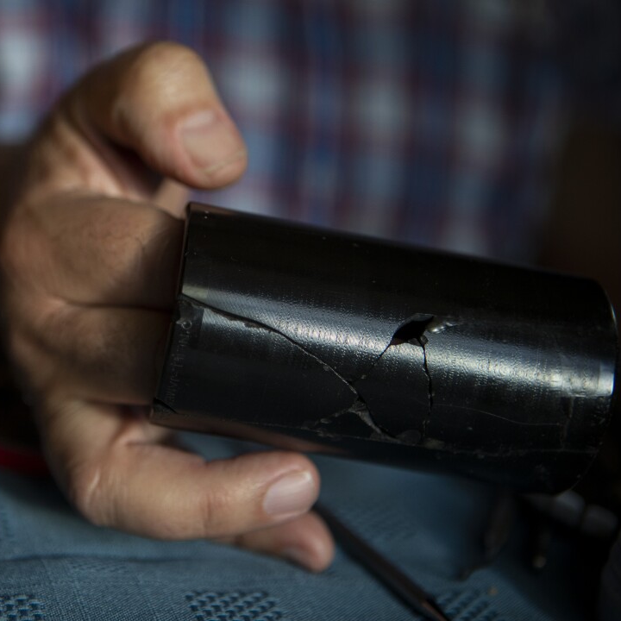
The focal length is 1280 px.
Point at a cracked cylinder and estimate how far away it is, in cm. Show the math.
Location: (386, 352)
Endpoints: (173, 311), (610, 393)
Apparent span = sqrt((610 - 173)^2 + (393 - 311)^2) = 445 px
True span ≈ 10.4 cm
Distance from the camera = focal length * true span / apparent span = 1280 * 10.4 / 445 = 29.9 cm
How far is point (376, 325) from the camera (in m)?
0.298
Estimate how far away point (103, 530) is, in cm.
34.5
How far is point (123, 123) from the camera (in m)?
0.362
